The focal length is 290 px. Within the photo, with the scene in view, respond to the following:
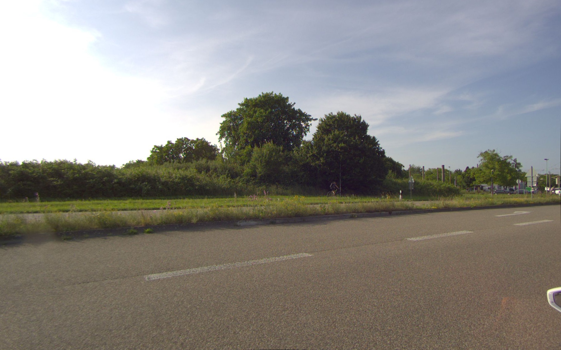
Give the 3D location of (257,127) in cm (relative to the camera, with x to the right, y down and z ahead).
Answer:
(-386, -730, 4399)

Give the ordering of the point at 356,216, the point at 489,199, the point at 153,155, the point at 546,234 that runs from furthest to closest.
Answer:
1. the point at 153,155
2. the point at 489,199
3. the point at 356,216
4. the point at 546,234

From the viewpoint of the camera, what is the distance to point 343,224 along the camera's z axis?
29.3ft

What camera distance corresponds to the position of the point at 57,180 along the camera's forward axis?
21.4 meters

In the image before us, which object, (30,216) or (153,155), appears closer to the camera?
(30,216)

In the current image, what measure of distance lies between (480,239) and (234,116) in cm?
4586

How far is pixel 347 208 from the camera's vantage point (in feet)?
38.5

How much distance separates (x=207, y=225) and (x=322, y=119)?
31.9 meters

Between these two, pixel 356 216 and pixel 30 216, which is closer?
pixel 30 216

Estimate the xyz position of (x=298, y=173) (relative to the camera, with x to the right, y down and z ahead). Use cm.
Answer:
(187, -47, 3476)

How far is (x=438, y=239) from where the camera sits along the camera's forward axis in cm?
702

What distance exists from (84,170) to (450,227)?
27012 mm

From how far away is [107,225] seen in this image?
24.1ft

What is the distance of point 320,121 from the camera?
1515 inches

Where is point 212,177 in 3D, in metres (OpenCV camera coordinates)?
(-7.29, 0.02, 29.91)

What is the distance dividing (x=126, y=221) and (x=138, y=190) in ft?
60.9

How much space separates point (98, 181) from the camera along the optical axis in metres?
23.2

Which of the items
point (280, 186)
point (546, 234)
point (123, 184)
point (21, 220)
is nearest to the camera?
point (21, 220)

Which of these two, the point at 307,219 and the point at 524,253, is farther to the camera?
the point at 307,219

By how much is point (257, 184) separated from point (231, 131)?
16.3 metres

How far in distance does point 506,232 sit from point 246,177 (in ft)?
90.3

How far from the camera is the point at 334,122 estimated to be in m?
36.3

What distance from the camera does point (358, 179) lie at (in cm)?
3757
